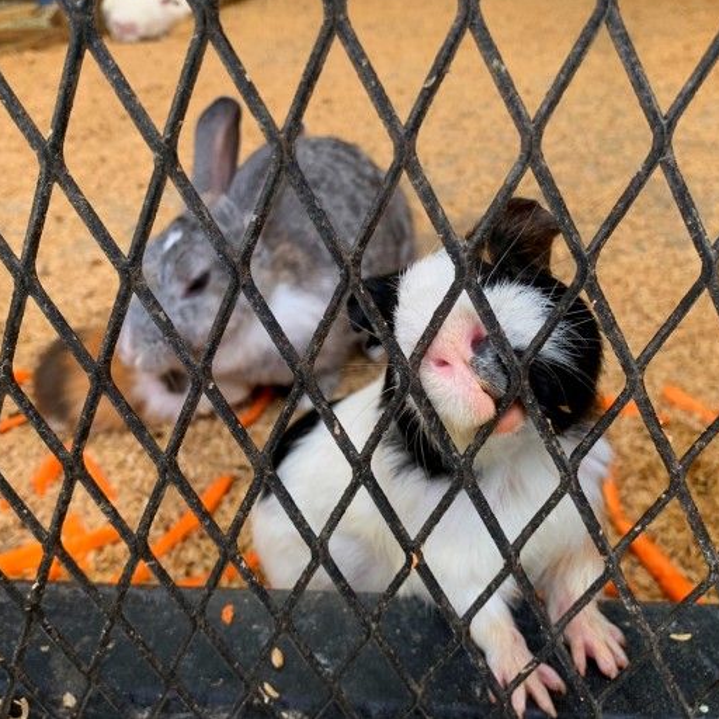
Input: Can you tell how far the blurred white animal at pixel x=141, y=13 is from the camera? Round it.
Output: 321 cm
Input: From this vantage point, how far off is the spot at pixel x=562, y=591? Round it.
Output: 135 cm
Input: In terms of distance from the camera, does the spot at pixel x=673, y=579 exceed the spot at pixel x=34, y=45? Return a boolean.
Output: false
